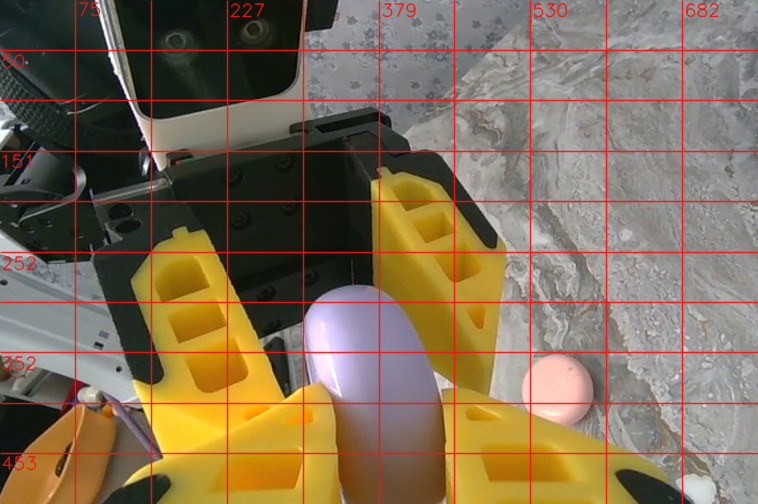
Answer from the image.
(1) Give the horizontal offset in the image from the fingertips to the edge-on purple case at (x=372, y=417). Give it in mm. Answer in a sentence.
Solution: That's 3 mm left.
